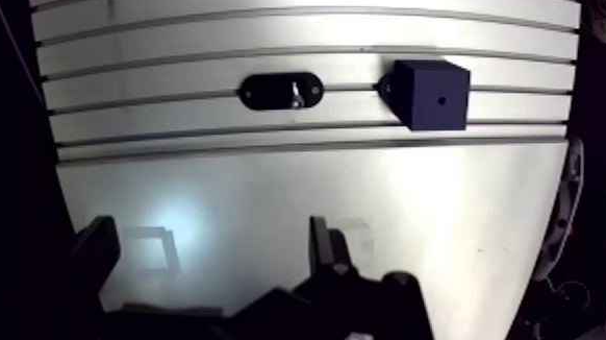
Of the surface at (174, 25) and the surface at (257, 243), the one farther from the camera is the surface at (257, 243).
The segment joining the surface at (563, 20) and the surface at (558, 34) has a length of 2.6 centimeters.
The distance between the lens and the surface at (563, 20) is 47.9 centimeters.
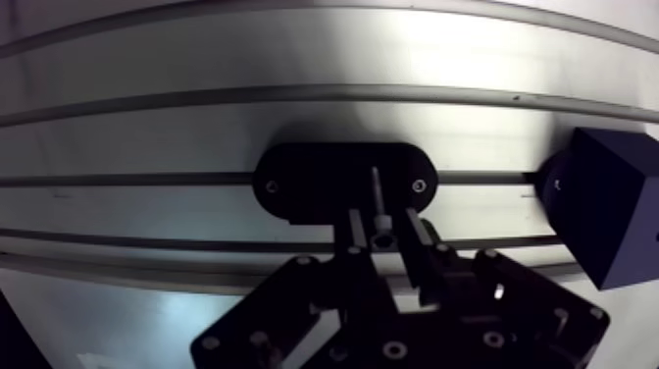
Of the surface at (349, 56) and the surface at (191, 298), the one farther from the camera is the surface at (191, 298).
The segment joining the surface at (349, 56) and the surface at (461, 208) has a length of 11.6 centimeters.
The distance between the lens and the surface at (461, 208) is 22.3 centimeters.
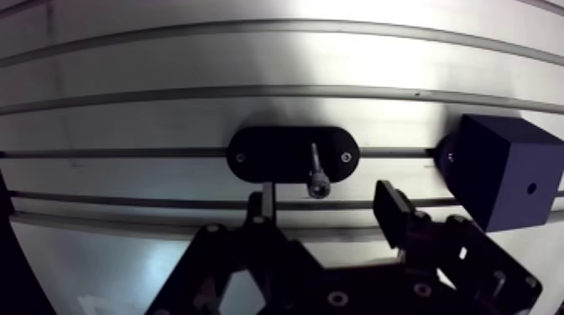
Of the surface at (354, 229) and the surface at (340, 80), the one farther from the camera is the surface at (354, 229).
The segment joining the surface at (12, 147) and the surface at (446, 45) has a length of 42.9 centimeters.
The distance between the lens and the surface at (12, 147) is 26.6 centimeters.
